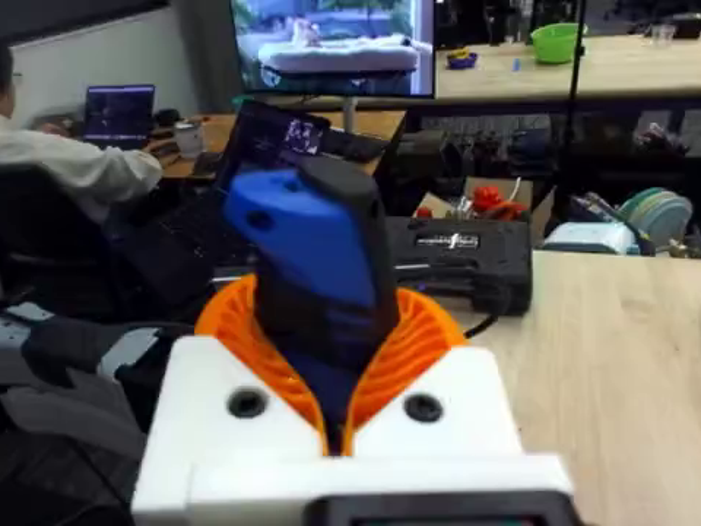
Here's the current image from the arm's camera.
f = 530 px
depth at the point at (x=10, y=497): 1593 mm
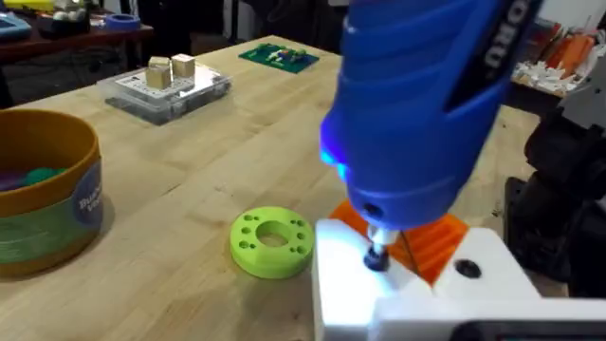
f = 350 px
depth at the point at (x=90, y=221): 317 mm
